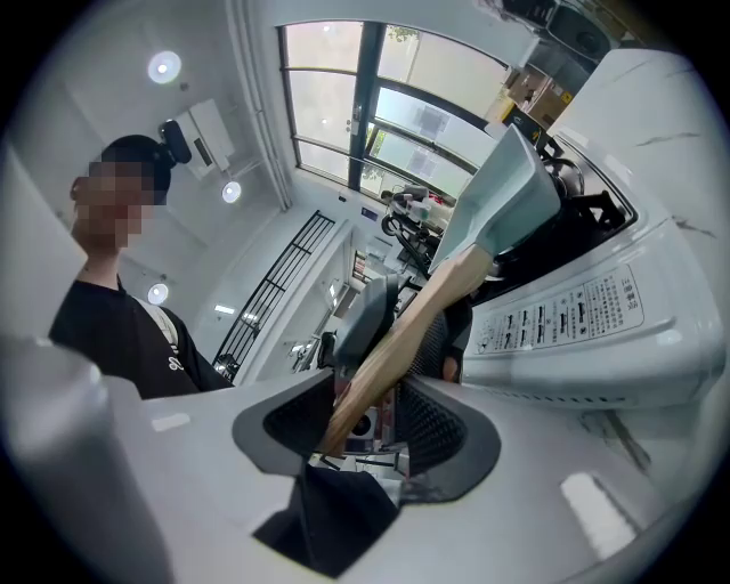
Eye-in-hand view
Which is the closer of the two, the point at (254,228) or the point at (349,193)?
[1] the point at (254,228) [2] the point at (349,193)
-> 2
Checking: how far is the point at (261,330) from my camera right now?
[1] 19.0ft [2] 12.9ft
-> 2
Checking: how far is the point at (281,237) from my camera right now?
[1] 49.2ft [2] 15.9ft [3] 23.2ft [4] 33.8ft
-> 2
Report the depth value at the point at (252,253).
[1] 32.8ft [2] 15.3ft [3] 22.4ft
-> 2
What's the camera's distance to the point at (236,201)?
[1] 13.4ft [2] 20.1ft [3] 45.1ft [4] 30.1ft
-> 1
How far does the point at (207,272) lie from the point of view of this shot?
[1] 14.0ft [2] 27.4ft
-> 1
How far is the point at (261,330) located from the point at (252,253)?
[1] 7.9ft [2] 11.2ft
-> 1
